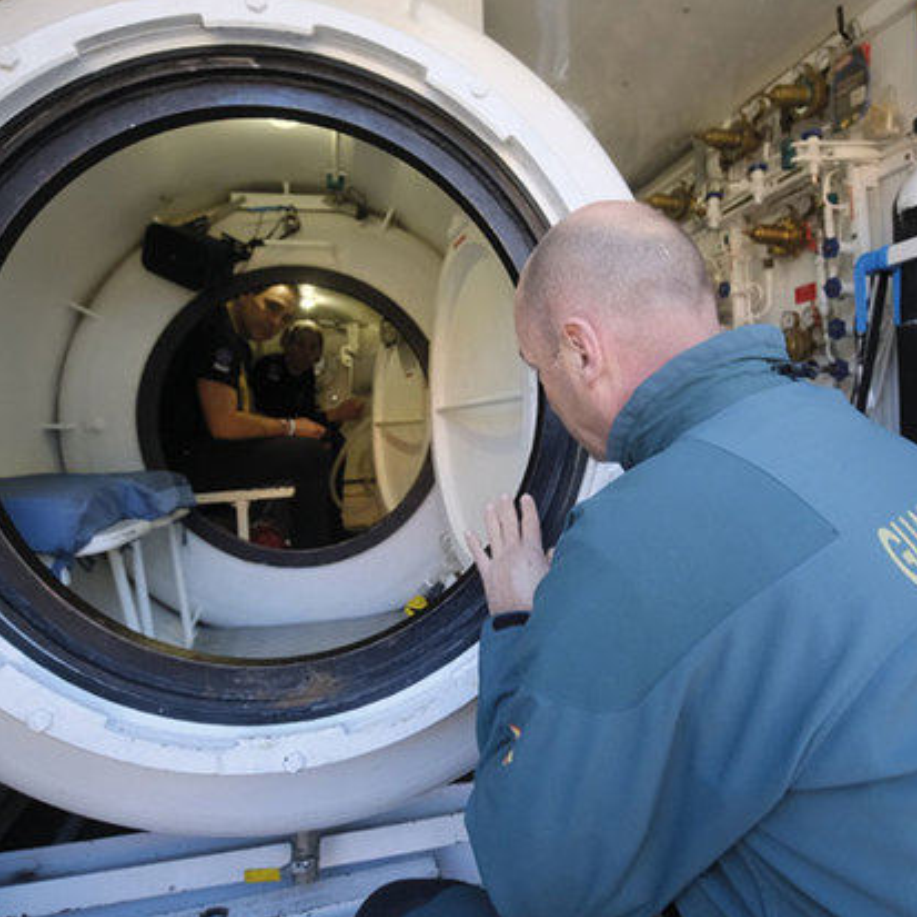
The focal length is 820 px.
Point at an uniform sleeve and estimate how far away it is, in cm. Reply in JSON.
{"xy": [627, 738], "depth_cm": 67.7}
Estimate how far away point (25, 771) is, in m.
1.02
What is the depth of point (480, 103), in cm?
109.3
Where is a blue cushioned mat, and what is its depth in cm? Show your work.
Pixel: (87, 505)
Opposite edges: (7, 514), (192, 491)
Span in the image = sqrt((192 - 7)**2 + (514 - 491)**2) = 186 px
Physical span ~ 35.3 cm
Distance = focal length * physical span / span in the image = 820 * 35.3 / 186 = 155.6 cm
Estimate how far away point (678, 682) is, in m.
0.67
